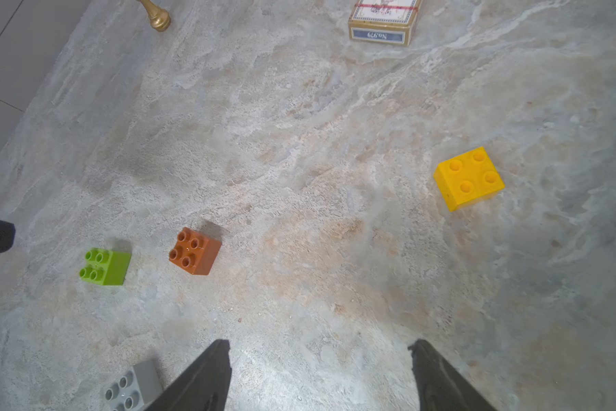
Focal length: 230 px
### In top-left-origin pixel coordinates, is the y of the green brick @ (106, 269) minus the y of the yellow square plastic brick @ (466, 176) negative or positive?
Positive.

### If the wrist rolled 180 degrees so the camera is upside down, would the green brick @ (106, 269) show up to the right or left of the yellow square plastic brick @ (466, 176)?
Right.

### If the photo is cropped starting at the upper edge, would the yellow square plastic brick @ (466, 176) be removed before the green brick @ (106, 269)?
Yes.

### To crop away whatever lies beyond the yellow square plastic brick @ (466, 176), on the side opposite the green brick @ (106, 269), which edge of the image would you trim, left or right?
Right.

